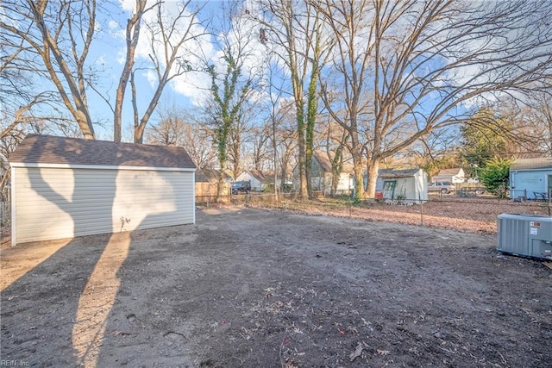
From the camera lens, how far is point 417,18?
12.4 metres

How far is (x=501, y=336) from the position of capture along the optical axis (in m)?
2.51

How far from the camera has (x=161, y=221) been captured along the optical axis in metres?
9.52

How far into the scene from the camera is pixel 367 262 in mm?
5035

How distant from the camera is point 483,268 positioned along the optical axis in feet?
14.9

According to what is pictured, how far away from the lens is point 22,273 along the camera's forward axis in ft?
15.2

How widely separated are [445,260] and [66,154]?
35.9 feet

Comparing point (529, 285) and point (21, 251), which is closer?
point (529, 285)

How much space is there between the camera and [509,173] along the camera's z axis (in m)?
19.1

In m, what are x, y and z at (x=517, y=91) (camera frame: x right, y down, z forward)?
(10.28, -3.92, 10.42)

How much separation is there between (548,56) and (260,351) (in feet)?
46.2

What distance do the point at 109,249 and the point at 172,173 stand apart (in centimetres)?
403

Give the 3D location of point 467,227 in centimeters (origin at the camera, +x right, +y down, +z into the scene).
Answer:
(654, 150, 835)

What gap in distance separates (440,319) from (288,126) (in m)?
21.6

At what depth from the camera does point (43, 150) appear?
25.4ft

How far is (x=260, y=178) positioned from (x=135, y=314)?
4154cm

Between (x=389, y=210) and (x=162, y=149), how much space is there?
1196 centimetres

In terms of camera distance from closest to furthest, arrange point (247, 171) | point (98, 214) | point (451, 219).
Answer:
point (98, 214) → point (451, 219) → point (247, 171)

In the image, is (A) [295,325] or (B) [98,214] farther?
(B) [98,214]

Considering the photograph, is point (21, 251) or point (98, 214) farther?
point (98, 214)

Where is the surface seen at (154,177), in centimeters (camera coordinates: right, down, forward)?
(-461, -26, 934)

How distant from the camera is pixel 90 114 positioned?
13.5 meters

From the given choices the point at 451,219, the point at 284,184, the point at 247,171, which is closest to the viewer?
the point at 451,219
